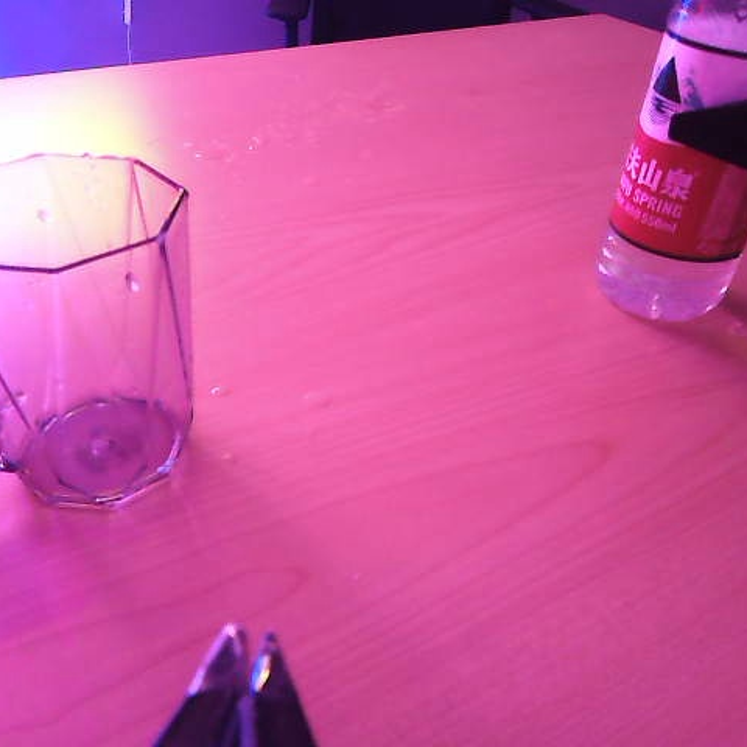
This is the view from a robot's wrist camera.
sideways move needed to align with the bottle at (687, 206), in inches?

Right: 6.8 in

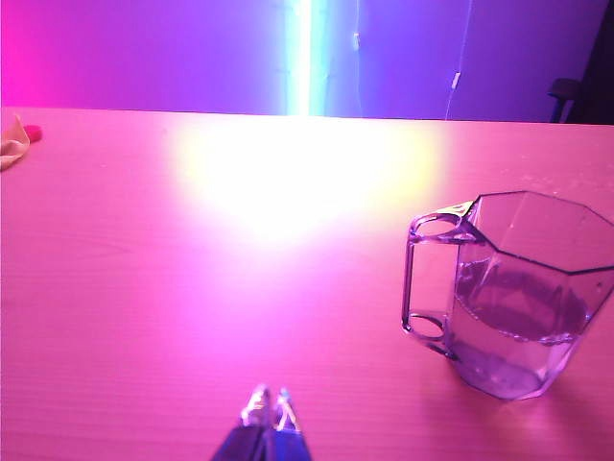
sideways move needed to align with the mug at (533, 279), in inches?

Right: 4.4 in

